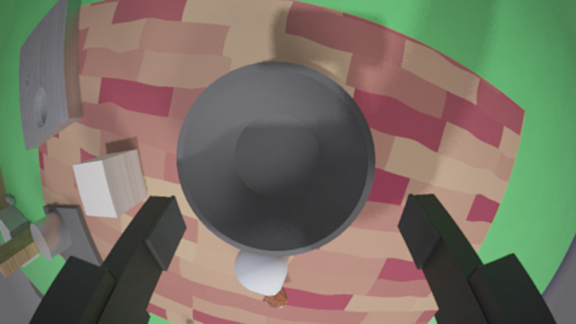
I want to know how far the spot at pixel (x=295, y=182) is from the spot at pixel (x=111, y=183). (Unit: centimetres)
12.6 cm
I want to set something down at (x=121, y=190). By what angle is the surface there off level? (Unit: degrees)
90 degrees
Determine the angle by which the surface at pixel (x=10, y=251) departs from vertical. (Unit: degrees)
0 degrees
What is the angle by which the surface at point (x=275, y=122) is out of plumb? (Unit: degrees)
90 degrees
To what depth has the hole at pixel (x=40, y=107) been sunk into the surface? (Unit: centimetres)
1.1 cm
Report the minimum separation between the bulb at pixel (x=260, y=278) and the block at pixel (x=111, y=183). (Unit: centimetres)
8.6 cm
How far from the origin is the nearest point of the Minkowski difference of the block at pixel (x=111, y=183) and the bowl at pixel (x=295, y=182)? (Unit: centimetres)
5.8 cm
